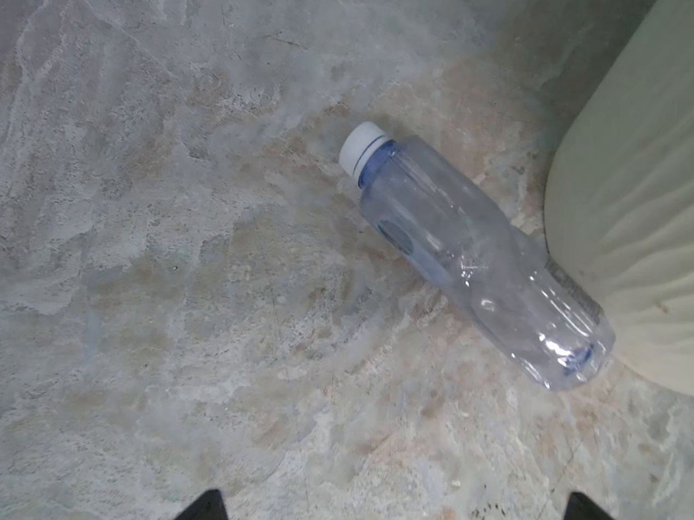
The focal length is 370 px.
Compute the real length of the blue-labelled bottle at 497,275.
18.3 cm.

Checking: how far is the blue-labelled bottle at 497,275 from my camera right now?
19.5 cm.

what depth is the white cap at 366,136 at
21.2 cm.

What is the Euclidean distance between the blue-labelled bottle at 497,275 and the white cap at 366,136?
10.5 cm.

